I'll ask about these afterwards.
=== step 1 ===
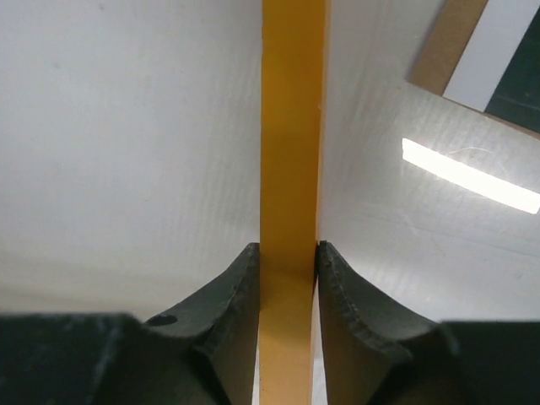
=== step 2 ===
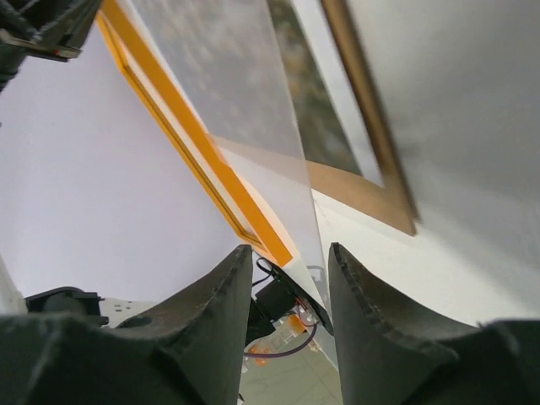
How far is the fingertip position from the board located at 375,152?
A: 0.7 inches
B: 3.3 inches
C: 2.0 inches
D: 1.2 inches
C

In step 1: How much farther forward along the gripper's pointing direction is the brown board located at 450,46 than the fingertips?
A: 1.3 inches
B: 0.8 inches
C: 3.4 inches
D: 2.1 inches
D

